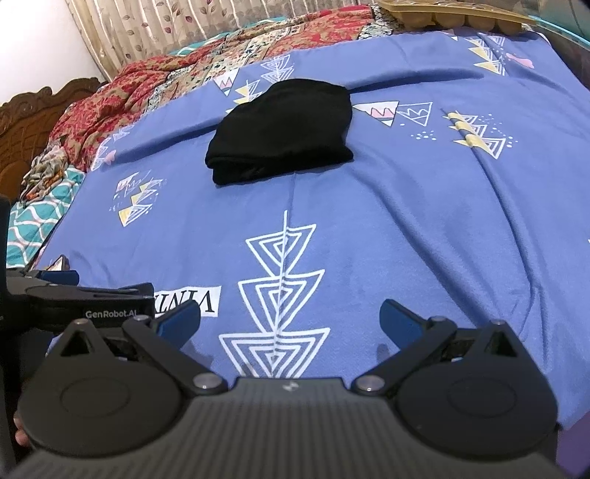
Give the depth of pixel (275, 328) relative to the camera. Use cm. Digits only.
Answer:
21.8
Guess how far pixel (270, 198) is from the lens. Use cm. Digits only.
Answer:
34.1
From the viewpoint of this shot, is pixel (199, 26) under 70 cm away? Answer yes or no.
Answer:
No.
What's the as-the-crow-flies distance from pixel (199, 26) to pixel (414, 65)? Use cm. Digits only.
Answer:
112.1
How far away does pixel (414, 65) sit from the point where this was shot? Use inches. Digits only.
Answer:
16.7
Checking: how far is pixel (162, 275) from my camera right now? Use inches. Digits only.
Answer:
12.3
